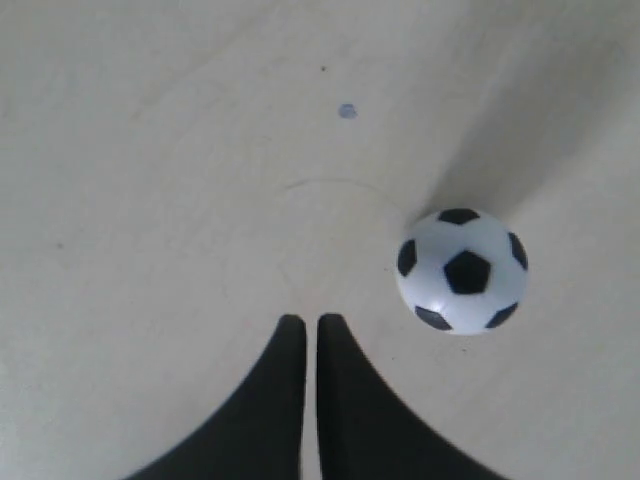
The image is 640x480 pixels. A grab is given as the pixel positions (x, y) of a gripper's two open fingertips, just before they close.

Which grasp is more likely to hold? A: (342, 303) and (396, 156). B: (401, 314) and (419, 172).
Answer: B

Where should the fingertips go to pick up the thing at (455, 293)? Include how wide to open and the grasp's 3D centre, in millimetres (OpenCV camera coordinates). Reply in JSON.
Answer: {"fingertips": [[365, 306], [515, 181]], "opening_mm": 57, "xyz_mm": [35, 8, 145]}

